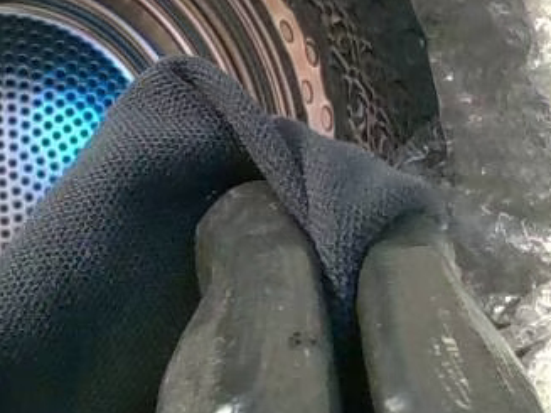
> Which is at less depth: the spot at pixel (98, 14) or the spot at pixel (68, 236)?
spot at pixel (68, 236)
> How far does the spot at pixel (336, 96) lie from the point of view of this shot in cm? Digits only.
62.0
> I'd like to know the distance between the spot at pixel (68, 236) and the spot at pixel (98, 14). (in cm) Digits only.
63.4
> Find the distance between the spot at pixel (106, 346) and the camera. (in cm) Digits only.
9.1
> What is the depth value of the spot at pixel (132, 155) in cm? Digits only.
9.1
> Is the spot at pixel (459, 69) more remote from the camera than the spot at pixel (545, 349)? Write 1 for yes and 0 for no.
1
